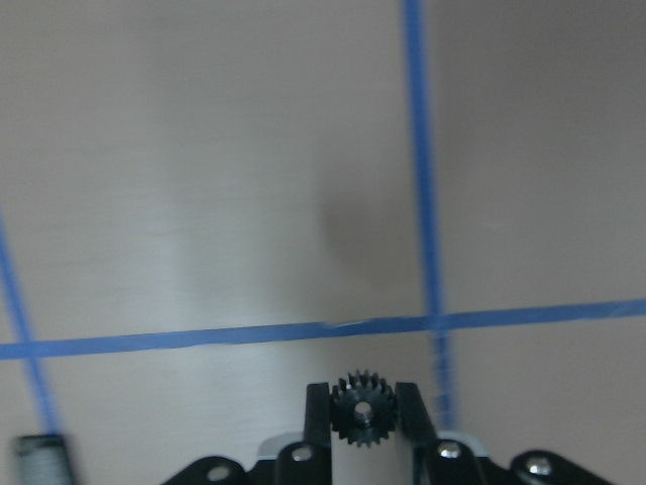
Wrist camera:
### From this vantage point, how far off is the point at column 579, row 177? [inches]
9.9

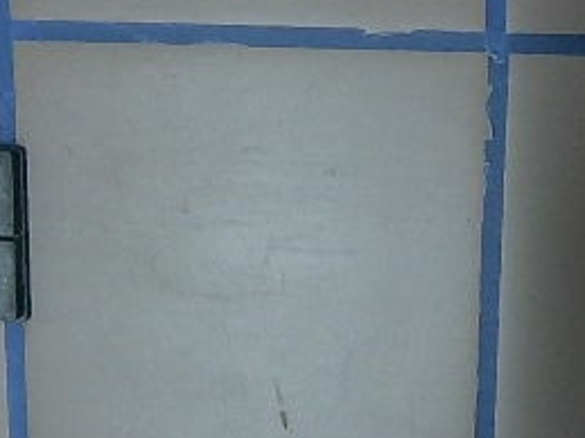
### From this vantage point, how far off is the point at column 39, row 382? [inches]
22.0

